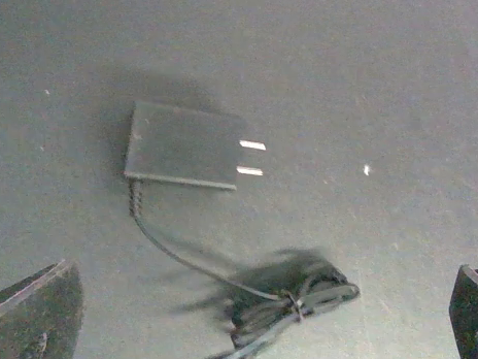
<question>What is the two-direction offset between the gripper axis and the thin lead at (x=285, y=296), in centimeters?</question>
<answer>0.8 centimeters to the right; 7.9 centimeters down.</answer>
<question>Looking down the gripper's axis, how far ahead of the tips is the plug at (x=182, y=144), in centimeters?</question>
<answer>About 8.4 centimeters.</answer>
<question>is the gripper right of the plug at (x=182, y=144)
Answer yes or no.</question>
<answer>Yes.</answer>
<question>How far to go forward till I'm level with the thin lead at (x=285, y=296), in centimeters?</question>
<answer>About 7.6 centimeters.</answer>
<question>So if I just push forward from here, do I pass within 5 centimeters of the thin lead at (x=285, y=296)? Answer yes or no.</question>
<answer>No.</answer>
